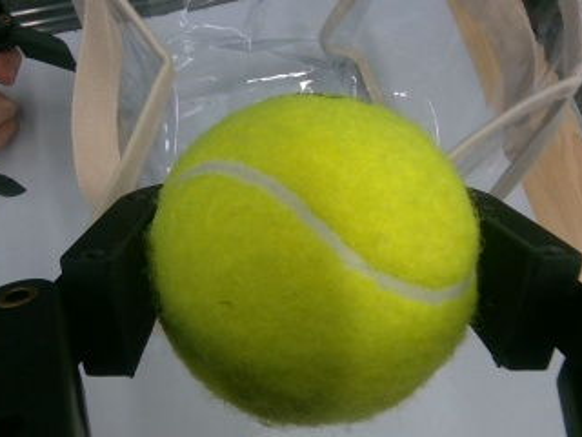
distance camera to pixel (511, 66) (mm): 251
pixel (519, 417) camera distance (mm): 341
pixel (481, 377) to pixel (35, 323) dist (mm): 370
